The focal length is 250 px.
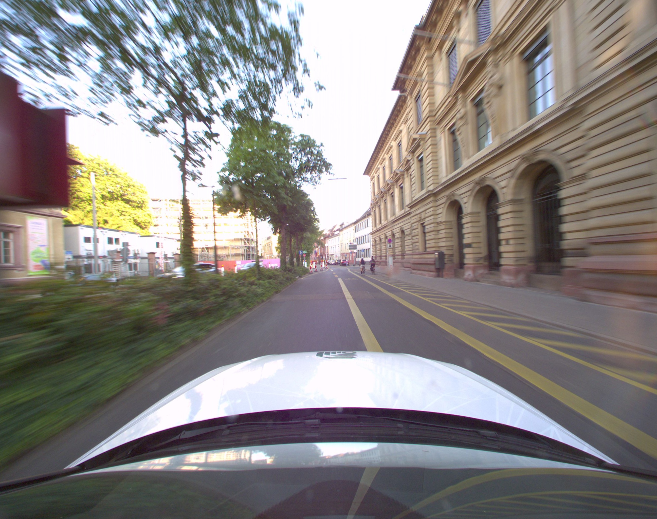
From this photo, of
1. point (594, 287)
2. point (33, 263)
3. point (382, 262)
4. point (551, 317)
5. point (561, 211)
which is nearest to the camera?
point (551, 317)

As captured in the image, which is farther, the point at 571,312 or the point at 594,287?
the point at 594,287

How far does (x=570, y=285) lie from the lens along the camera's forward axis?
7.74 metres

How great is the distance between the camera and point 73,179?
3200 millimetres

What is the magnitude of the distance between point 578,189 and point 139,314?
11292 millimetres

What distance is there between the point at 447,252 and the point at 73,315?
1636 cm

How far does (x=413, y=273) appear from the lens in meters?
20.1

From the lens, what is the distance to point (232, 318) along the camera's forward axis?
20.7 feet

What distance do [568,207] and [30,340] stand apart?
11.9 m

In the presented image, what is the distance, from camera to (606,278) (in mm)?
6380

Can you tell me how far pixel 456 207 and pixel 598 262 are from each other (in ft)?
30.6

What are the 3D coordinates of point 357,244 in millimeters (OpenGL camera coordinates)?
(6632, 3586, -66524)

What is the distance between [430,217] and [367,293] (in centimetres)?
932

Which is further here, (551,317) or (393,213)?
(393,213)

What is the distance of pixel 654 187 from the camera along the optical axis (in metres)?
5.51

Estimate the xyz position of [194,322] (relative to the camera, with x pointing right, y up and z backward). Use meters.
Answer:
(-2.83, -1.30, -5.02)

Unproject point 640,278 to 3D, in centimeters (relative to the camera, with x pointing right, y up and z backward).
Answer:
(714, -48, -571)

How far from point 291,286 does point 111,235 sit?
23.8 metres

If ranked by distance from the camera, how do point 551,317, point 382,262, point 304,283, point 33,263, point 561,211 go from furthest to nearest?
1. point 382,262
2. point 33,263
3. point 304,283
4. point 561,211
5. point 551,317

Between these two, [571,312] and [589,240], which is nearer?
[571,312]

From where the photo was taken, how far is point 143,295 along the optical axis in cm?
432

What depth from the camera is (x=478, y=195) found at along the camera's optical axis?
41.1ft

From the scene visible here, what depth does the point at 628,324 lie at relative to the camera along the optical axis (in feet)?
16.1
